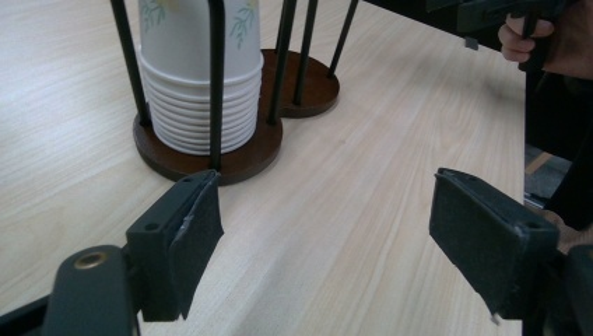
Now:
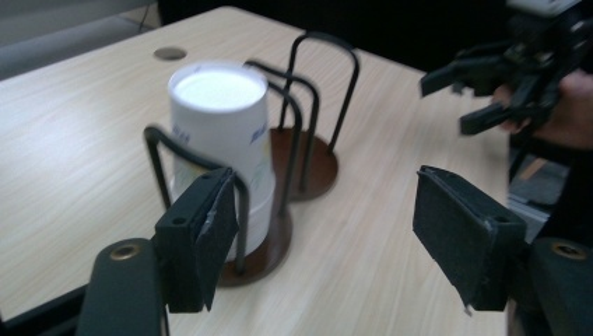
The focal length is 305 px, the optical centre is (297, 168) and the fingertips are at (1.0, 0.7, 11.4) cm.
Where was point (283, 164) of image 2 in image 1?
[270, 77]
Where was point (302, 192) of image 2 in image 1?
[296, 105]
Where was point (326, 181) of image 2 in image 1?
[324, 99]
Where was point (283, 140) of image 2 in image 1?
[277, 60]
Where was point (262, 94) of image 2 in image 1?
out of view
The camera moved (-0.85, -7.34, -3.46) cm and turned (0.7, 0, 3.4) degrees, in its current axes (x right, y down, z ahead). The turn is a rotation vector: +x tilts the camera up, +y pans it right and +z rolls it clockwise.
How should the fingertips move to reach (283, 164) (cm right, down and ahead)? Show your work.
Match in image 1: (270, 77)
Lens distortion: small
Without the rotation = (270, 77) rotated by (-0.7, 0, -3.4) degrees = (265, 83)
Disparity in y = 83 - 164 = -81 px
Pixels from centre = 83 - 168 = -85 px
Depth = (focal length * move down - pixels from centre * move ahead) / disparity = (305 * (-7.34) - (-85) * (-3.46)) / (-81) = (-2238.7 - 294.1) / (-81) = -2532.8 / (-81) = 31.3 cm
Right of the camera = (x - centre x) * depth / focal length = (283 - 297) * 31.3 / 305 = -1.4 cm
Down from the camera = (y - centre y) * depth / focal length = (164 - 168) * 31.3 / 305 = -0.4 cm
From the fingertips = (right, down, depth) - fingertips = (-1.4, -0.4, 31.3) - (1.0, 0.7, 11.4) = (-2.4, -1.1, 19.9) cm
Between the fingers? no
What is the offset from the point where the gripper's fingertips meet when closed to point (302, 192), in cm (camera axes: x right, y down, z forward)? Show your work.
Match in image 1: (296, 105)
Lens distortion: small
Without the rotation = (296, 105) rotated by (-0.7, 0, -3.4) degrees = (292, 109)
Disparity in y = 109 - 192 = -83 px
Pixels from centre = 109 - 168 = -59 px
Depth = (focal length * move down - pixels from centre * move ahead) / disparity = (305 * (-7.34) - (-59) * (-3.46)) / (-83) = (-2238.7 - 204.14) / (-83) = -2442.84 / (-83) = 29.4 cm
Right of the camera = (x - centre x) * depth / focal length = (302 - 297) * 29.4 / 305 = 0.5 cm
Down from the camera = (y - centre y) * depth / focal length = (192 - 168) * 29.4 / 305 = 2.3 cm
From the fingertips = (right, down, depth) - fingertips = (0.5, 2.3, 29.4) - (1.0, 0.7, 11.4) = (-0.5, 1.6, 18.0) cm
Between the fingers? no
